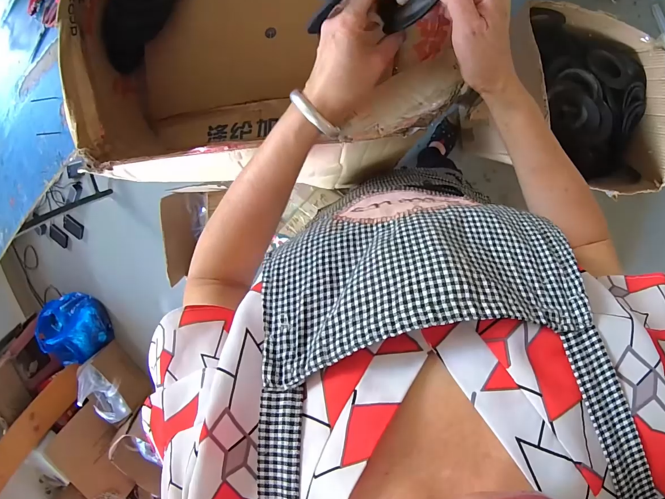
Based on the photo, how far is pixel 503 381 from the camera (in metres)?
0.158

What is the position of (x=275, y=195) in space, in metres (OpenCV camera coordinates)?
(-0.052, -0.048, 0.311)

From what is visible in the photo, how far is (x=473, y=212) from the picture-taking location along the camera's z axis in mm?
222

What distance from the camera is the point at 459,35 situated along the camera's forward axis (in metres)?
0.219

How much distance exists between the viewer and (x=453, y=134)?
1140mm

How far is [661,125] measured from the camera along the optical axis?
0.495 meters

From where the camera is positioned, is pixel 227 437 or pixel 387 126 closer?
pixel 227 437

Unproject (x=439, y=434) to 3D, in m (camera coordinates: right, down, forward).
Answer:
(0.051, 0.094, 0.154)

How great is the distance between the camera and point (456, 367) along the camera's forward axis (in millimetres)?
171

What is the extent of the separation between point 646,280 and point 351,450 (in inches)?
10.41

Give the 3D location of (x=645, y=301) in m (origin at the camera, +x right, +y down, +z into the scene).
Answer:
(0.239, 0.037, 0.189)

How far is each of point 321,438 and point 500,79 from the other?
28.0cm

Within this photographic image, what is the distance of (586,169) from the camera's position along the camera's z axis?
63.6 cm

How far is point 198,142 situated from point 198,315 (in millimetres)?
403

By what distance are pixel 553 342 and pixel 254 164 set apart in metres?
0.273

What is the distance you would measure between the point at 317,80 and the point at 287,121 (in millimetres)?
43

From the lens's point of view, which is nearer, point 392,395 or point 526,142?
point 392,395

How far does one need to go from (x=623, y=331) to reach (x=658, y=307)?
0.293ft

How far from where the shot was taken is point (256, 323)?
0.209 meters

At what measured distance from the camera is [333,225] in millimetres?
252

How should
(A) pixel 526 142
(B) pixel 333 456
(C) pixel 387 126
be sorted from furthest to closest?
(C) pixel 387 126, (A) pixel 526 142, (B) pixel 333 456

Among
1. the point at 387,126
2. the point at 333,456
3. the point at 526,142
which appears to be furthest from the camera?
the point at 387,126
